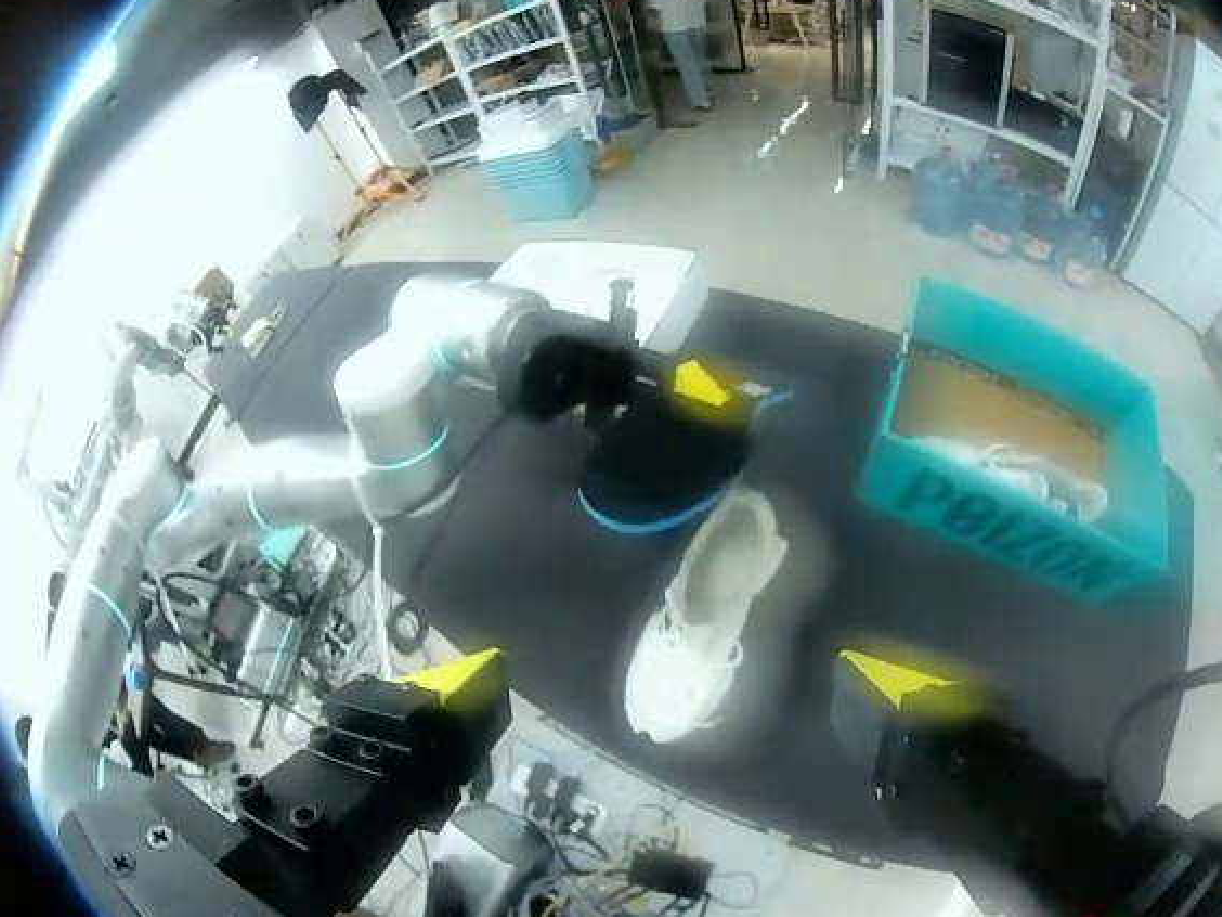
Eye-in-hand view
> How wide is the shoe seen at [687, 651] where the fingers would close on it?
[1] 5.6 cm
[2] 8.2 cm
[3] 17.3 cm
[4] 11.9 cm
2
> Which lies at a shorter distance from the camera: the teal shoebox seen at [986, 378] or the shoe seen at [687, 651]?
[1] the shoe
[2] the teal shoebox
1
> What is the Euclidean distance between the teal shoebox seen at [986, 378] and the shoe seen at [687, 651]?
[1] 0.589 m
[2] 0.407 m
1
